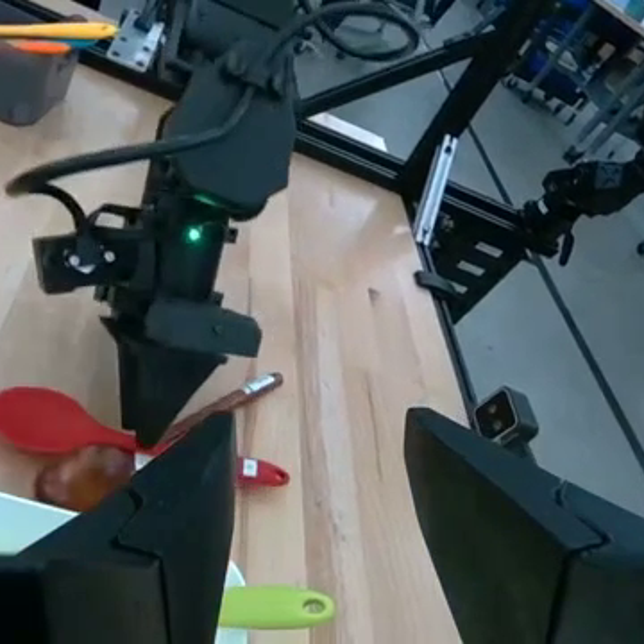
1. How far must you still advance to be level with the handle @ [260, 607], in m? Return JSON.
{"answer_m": 0.094}
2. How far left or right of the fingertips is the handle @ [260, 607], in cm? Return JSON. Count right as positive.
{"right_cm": -1.1}
